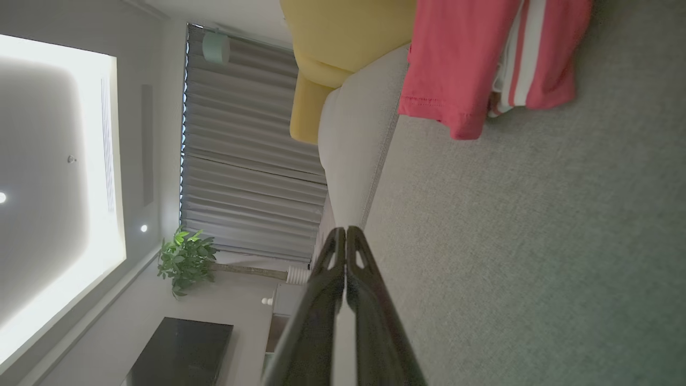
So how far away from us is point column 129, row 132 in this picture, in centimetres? Point column 129, row 132 has a depth from the camera of 282.8 cm.
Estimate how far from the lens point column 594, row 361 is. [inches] Seen from the camera, point column 594, row 361 lies at a depth of 4.0 in.
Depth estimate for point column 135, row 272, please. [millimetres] In camera coordinates, point column 135, row 272 has a depth of 3286 mm.
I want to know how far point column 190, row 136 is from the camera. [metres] From where the picture was taken, point column 190, row 136 is about 3.429 m away.
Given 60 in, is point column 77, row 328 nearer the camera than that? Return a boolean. false
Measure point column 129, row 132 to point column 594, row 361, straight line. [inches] Measured in 3D, the distance from point column 129, row 132 to point column 594, row 361 is 149.2 in.
